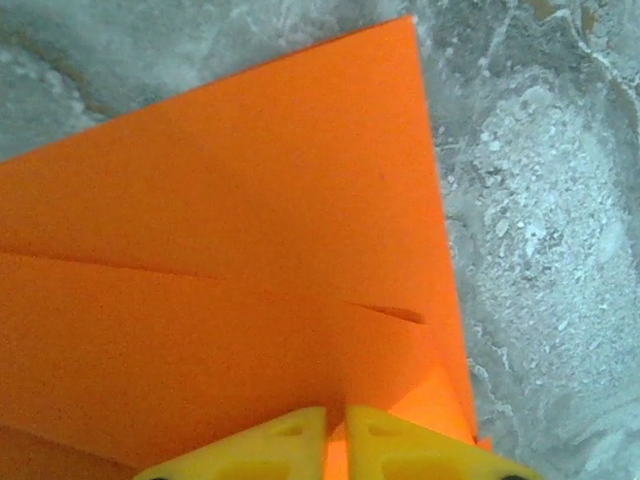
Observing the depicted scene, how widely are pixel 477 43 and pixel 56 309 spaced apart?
0.081 meters

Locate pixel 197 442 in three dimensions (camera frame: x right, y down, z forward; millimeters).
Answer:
(-21, 34, 77)

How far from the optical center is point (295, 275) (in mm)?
77

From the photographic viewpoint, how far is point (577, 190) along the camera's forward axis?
113mm

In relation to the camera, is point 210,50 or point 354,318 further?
point 354,318

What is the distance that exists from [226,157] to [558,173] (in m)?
0.081

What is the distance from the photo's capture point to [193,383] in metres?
0.073

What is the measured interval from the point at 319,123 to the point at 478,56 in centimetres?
3.7

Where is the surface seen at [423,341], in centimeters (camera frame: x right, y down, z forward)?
(2.1, 2.1, 9.5)

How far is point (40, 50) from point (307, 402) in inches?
2.66

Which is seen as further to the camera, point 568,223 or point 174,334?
point 568,223

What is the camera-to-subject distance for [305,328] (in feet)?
0.264

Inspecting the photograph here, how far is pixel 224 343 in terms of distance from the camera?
0.243 ft

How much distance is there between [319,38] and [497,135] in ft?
0.145

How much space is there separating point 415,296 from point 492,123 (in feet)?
0.124

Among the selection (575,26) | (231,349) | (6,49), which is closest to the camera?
(6,49)

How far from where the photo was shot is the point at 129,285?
0.211 ft

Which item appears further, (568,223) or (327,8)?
(568,223)

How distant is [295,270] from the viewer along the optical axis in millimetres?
76

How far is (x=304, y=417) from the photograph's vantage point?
81 millimetres

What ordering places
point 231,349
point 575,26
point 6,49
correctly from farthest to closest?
point 575,26 > point 231,349 > point 6,49

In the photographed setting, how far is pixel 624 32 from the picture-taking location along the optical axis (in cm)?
10.5

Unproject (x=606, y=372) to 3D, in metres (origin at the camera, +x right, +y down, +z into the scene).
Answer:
(0.095, 0.044, 0.151)
